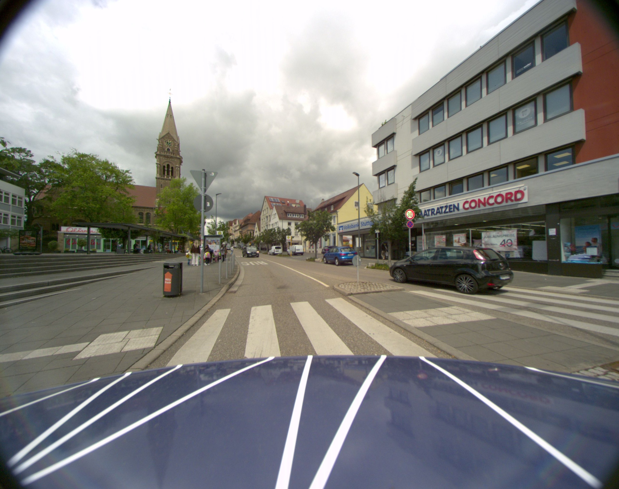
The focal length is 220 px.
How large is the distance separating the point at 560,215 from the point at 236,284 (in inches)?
603

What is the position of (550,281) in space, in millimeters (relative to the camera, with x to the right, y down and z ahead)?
(10224, 1477, 9271)

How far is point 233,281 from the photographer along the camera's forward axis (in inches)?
399

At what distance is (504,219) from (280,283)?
14.4 m

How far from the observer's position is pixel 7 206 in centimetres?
3399

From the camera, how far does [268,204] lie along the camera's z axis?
227 feet

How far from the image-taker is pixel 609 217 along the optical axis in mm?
8910

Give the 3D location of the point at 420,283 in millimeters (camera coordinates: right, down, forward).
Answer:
(3983, 1332, 7858)

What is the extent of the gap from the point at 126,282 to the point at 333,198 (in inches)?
1764

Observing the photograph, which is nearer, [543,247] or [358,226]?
[543,247]

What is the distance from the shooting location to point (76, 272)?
10.1 meters

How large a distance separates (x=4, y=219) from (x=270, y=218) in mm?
49042

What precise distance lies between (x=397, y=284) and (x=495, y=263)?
3779 mm

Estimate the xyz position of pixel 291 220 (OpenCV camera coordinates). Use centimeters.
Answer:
(-509, -707, 5919)

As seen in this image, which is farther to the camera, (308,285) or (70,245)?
(70,245)

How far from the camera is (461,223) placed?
1557cm

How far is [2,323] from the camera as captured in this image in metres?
4.55

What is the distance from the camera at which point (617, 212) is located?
870cm

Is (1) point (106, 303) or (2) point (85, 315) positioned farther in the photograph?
(1) point (106, 303)

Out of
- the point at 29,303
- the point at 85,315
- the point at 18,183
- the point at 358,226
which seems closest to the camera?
the point at 85,315

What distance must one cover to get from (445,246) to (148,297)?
675 inches

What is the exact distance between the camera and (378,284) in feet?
30.7

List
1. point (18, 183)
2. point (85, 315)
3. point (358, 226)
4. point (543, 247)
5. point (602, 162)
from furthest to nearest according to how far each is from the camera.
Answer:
point (18, 183), point (358, 226), point (543, 247), point (602, 162), point (85, 315)
